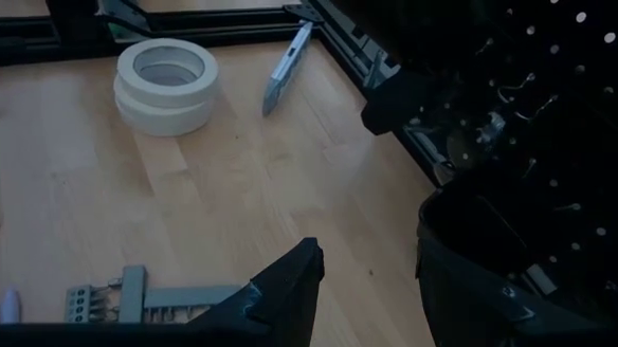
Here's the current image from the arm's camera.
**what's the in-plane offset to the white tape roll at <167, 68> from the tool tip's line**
left 232 mm and up 50 mm

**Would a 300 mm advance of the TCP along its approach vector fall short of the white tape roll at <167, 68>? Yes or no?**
yes

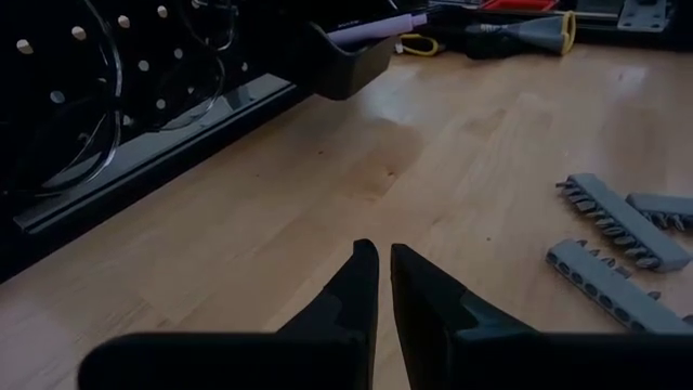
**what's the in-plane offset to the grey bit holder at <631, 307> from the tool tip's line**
right 131 mm and down 54 mm

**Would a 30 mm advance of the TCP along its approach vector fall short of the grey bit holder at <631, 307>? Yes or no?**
yes

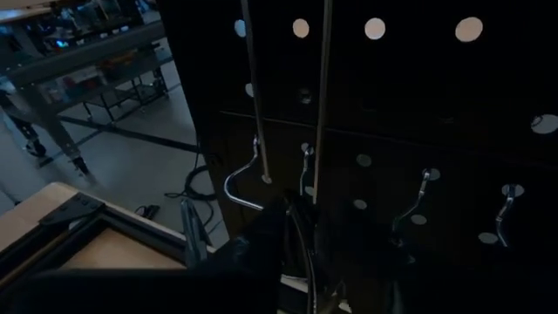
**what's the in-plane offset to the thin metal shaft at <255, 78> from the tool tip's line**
left 24 mm and up 43 mm

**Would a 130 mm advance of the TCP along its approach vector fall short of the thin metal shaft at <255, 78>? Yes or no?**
no

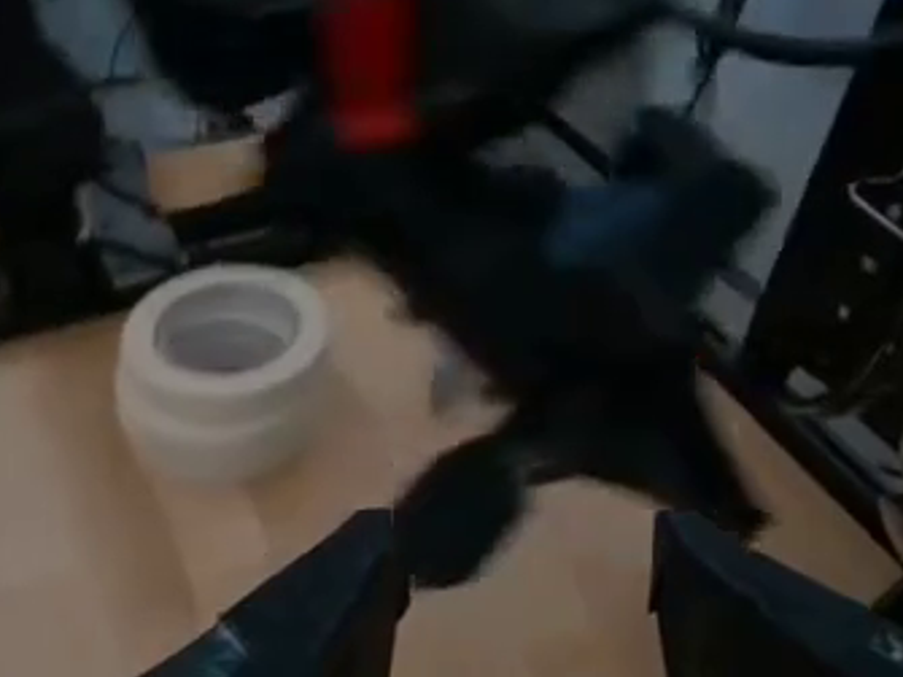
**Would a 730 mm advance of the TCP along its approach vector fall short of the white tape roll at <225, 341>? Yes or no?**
no

